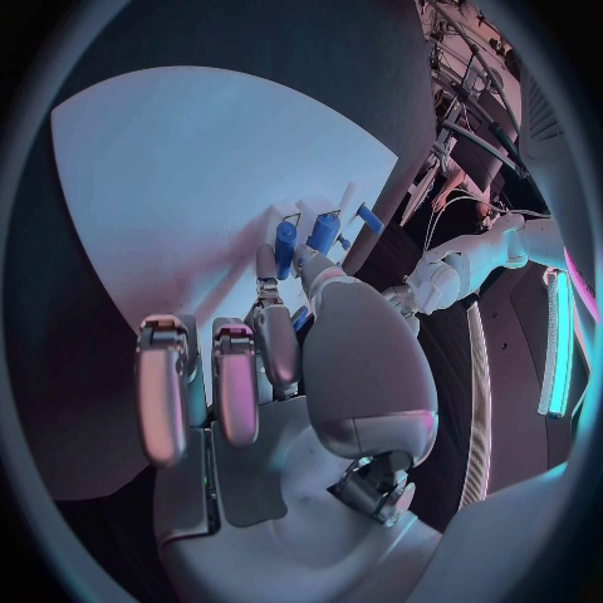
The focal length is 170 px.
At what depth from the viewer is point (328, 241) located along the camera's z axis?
0.503 feet

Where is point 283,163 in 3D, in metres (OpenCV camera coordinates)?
(-0.009, -0.075, 0.101)

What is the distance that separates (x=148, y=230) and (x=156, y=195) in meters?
0.015

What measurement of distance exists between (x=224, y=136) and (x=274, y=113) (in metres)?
0.032

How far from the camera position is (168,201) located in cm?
6.3

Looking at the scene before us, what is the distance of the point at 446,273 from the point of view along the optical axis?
28.0 centimetres

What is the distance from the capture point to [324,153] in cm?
12.1

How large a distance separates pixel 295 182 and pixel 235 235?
58 millimetres

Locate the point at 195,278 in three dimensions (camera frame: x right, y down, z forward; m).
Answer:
(-0.071, -0.012, 0.106)

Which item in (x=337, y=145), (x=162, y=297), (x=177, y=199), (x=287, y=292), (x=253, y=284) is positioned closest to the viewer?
(x=177, y=199)

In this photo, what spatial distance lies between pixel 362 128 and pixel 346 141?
0.098ft

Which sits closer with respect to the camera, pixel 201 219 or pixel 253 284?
pixel 201 219

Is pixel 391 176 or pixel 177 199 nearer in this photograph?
pixel 177 199

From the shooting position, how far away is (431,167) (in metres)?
1.016

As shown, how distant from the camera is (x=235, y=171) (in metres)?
0.081

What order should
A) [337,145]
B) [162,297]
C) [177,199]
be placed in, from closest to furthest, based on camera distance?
1. [177,199]
2. [162,297]
3. [337,145]

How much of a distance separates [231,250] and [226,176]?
0.154ft

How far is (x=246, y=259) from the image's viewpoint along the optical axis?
0.137m

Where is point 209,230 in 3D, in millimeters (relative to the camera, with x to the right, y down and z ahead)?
(-54, -34, 93)

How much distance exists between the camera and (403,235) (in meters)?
1.768

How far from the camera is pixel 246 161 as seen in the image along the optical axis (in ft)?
0.270

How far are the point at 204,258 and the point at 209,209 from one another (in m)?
0.029
